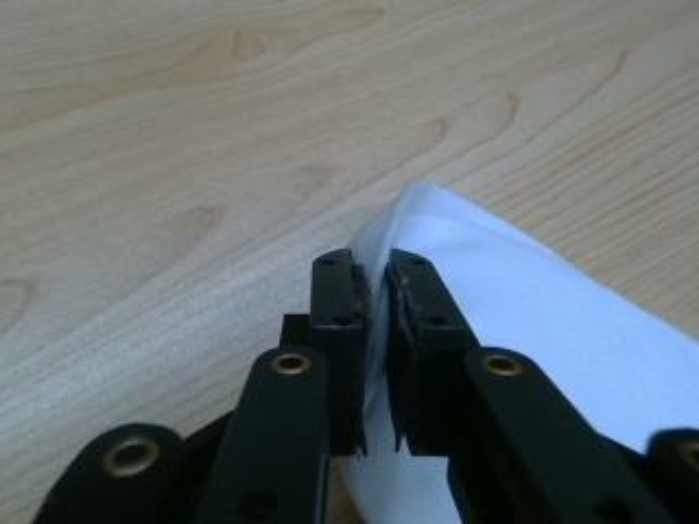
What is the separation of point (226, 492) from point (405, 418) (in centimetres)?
4.0

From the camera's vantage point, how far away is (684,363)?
118mm

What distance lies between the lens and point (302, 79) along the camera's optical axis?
0.162 m

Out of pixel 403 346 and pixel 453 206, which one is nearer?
pixel 403 346

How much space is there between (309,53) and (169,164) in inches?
2.68

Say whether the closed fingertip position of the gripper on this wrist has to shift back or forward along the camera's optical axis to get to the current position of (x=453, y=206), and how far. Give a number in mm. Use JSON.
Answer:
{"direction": "forward", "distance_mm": 22}

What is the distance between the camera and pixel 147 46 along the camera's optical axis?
0.509 ft

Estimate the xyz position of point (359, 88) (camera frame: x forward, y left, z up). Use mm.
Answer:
(165, -3, 60)

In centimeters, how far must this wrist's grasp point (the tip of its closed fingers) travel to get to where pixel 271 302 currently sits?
2.5

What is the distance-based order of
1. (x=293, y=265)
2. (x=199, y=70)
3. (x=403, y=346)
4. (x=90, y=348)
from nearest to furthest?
(x=403, y=346)
(x=90, y=348)
(x=293, y=265)
(x=199, y=70)

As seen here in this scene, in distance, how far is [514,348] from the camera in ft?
0.357

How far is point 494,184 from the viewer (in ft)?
0.513

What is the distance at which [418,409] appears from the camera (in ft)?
0.263

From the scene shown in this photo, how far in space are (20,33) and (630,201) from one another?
209 millimetres

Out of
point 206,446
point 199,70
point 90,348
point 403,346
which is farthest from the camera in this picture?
point 199,70

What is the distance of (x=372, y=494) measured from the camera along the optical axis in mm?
88

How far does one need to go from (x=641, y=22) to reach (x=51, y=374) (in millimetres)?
262

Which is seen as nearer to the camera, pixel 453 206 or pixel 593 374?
pixel 593 374

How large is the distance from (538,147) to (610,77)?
5.7cm

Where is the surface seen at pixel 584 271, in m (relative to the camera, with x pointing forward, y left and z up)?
(0.145, -0.069, -0.003)

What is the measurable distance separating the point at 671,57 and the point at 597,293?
0.144 m

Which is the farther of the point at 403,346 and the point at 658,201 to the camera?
the point at 658,201

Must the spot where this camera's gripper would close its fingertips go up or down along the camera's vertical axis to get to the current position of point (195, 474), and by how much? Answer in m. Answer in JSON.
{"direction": "down", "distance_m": 0.020}

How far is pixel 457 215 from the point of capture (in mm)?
134

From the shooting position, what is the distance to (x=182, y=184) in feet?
0.439

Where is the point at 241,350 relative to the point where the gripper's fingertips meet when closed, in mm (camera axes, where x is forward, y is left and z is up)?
(2, 30, -14)

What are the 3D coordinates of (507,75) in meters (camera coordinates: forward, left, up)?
(0.183, -0.060, 0.071)
